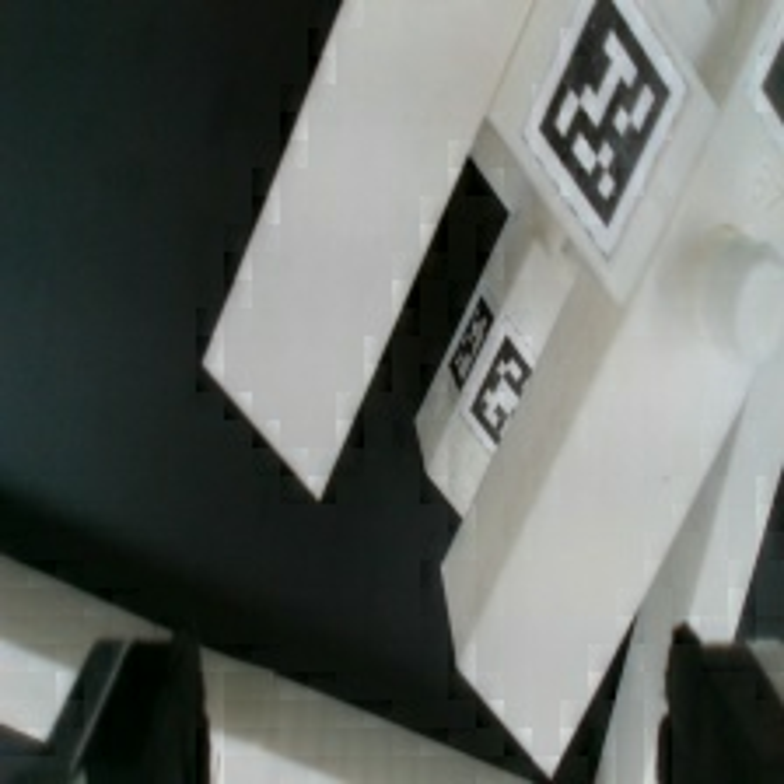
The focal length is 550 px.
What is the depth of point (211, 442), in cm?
22.8
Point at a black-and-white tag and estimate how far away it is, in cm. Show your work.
Pixel: (607, 103)
Endpoints: (540, 91), (661, 148)
Apparent span = sqrt((661 - 540)**2 + (148 - 91)**2) = 134 px
Physical span ~ 2.7 cm
Depth = focal length * physical span / apparent span = 550 * 2.7 / 134 = 11.1 cm
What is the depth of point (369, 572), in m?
0.24
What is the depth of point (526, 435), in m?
0.14
